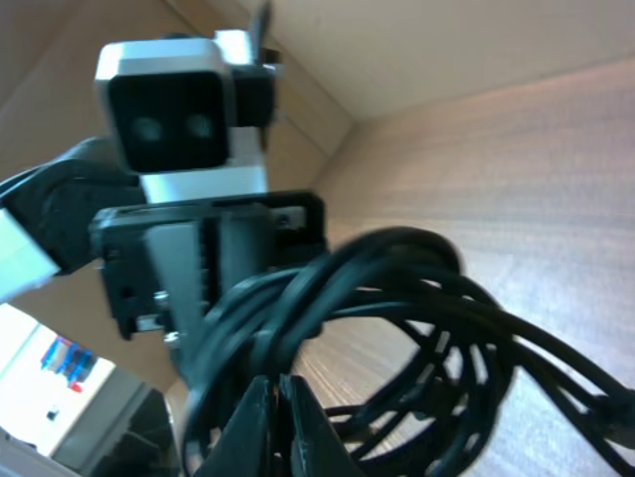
the depth at the point at x=377, y=141? [m] No need to be exact.

approximately 0.90m

the depth at the point at x=49, y=73? [m] No need to be exact.

approximately 0.79m

the depth at the point at x=590, y=247? [m] No need to be exact.

approximately 0.42m

the depth at the point at x=533, y=115? [m] No need to be exact.

approximately 0.59m

